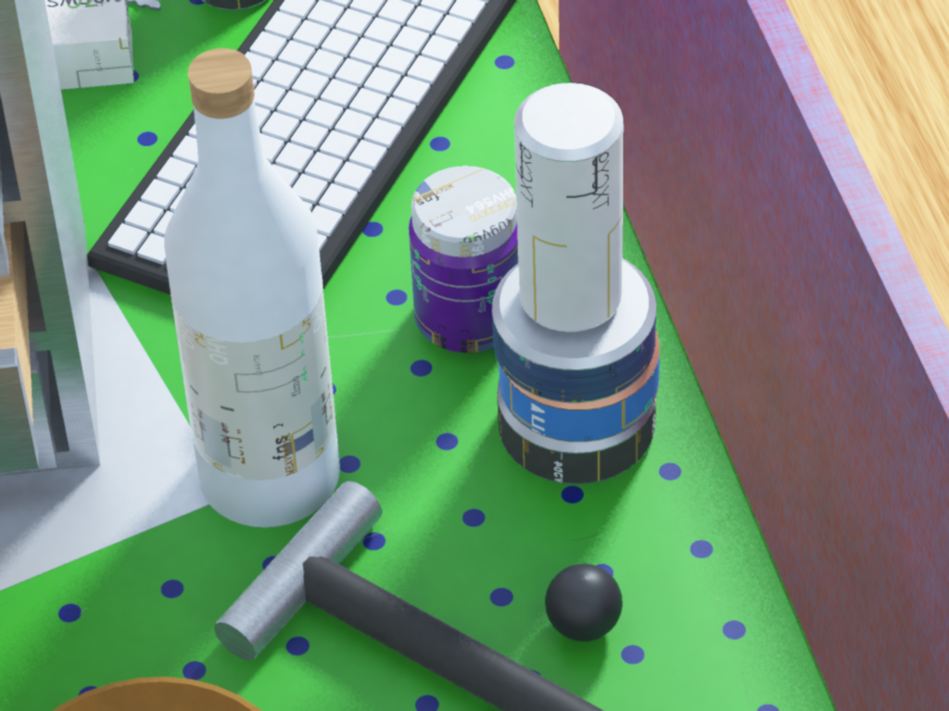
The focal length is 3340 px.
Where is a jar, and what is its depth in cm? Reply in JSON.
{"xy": [461, 255], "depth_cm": 177.9}
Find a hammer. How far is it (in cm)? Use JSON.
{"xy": [375, 612], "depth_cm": 170.0}
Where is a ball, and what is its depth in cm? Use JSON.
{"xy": [583, 602], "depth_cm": 168.5}
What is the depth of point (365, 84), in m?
1.959
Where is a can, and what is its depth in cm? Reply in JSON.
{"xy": [569, 205], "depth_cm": 163.5}
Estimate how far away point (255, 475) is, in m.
1.735
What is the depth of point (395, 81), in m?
1.960
